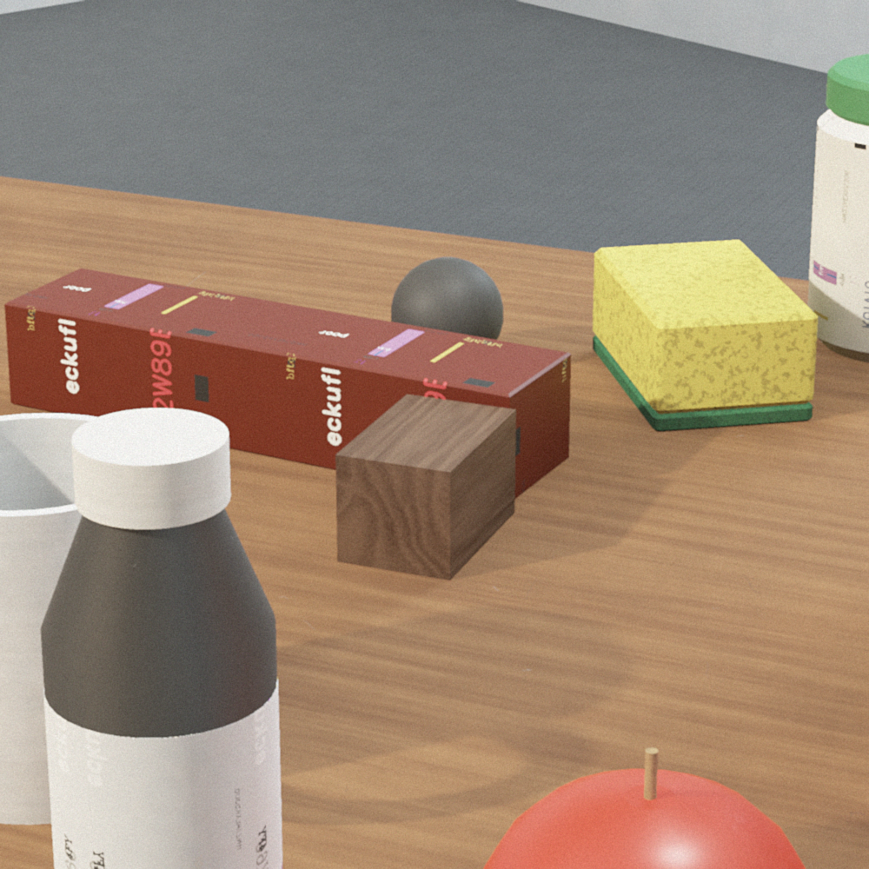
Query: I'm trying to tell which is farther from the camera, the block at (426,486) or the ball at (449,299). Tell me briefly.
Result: My answer is the ball.
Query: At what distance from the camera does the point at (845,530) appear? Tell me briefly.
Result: 78 centimetres.
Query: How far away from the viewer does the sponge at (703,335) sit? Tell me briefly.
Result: About 85 centimetres.
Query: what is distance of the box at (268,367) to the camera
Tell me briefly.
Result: 83 centimetres from the camera.
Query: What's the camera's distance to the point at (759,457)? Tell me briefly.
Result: Its depth is about 84 centimetres.
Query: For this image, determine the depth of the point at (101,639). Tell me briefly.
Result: I'd estimate 49 centimetres.
